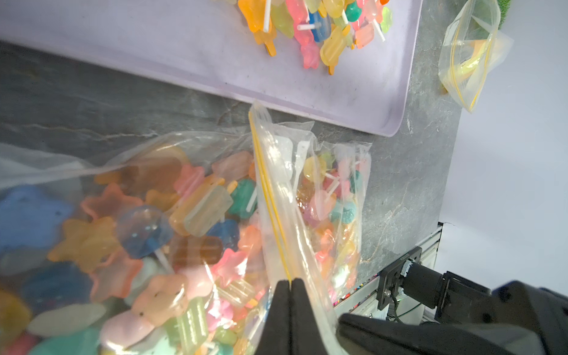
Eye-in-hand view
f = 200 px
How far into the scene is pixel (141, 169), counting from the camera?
About 3.5 inches

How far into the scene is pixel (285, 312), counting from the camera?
About 2.9 inches

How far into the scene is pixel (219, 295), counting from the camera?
About 4.5 inches

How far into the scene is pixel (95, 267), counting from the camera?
About 3.2 inches

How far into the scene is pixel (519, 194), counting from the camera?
About 18.9 inches

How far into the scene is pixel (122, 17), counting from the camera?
About 3.4 inches

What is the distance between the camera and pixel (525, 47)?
About 18.4 inches

